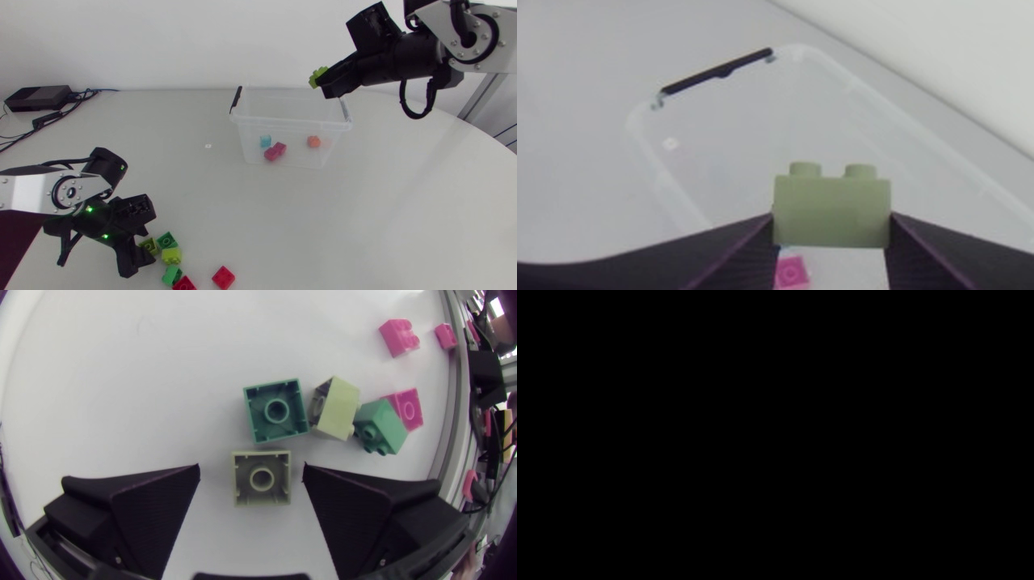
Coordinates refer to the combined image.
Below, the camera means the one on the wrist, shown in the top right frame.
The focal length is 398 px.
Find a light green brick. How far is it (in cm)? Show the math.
Pixel: (830, 203)
Edges: (772, 202), (891, 208)
Span in pixels = sqrt((891 - 772)^2 + (208 - 202)^2) = 119 px
True span: about 3.1 cm
Depth = focal length * true span / span in pixels = 398 * 3.1 / 119 = 10.4 cm
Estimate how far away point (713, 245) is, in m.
0.069
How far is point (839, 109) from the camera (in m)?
0.357
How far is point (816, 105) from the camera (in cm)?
37.3
